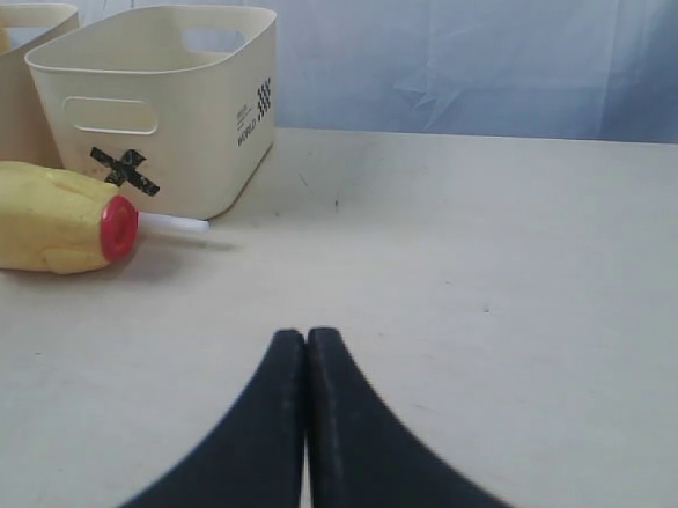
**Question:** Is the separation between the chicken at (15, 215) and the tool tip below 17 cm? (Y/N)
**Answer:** N

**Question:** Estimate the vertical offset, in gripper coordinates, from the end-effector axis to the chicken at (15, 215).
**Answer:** 7.0 cm down

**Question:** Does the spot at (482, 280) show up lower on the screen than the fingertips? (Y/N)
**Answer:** N

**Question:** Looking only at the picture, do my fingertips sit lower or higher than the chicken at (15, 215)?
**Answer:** lower

